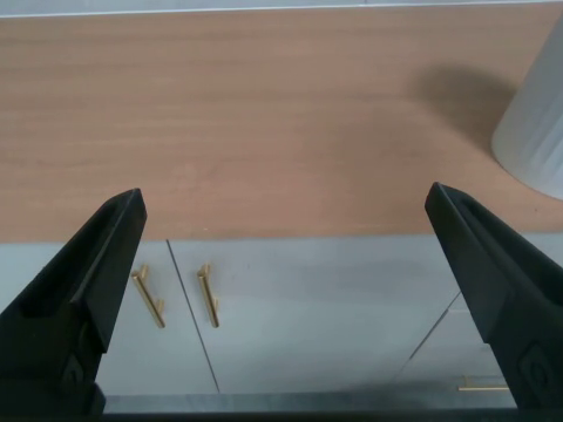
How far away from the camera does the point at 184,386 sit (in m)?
1.002

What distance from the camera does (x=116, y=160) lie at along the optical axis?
47.2 cm

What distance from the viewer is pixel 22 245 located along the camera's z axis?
38.9cm

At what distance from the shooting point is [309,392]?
1098 mm

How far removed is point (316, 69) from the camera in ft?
2.119

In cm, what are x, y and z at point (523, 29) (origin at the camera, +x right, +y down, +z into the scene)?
(48.3, -36.3, 78.5)

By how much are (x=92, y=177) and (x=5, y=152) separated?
137 millimetres

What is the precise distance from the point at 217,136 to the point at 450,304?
44.5cm

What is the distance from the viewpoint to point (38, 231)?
395 mm

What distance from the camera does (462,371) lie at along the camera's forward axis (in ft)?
3.077

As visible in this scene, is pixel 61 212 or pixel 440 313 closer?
pixel 61 212

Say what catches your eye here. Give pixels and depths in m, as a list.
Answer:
- cabinet doors [319,317]: 0.624 m

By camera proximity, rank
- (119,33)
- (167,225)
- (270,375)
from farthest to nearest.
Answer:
(270,375)
(119,33)
(167,225)

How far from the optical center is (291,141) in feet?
1.673

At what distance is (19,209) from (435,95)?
59.8cm

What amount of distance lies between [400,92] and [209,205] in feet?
1.214

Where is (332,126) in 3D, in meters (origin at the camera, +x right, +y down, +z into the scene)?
(0.071, -0.119, 0.538)

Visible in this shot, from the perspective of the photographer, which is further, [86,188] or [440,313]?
[440,313]
